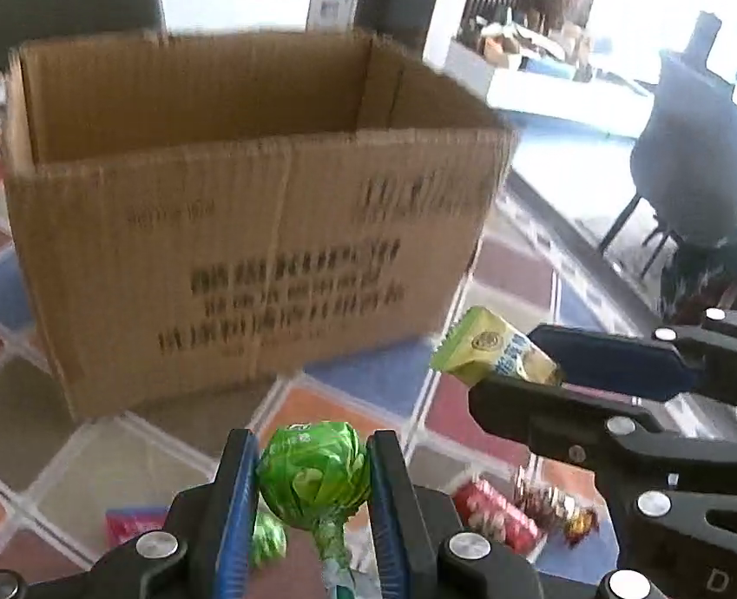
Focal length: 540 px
Operator: Based on this photo, what's the distance between the surface at (518, 164) and the surface at (727, 381) in millimetres?
Robot: 2409
Operator: How far from the camera would you say the surface at (727, 381) is in millimetres?
Robot: 140
Operator: Is the surface at (585, 407) set back farther from the camera than the surface at (518, 164)? Yes or no?
Robot: No.
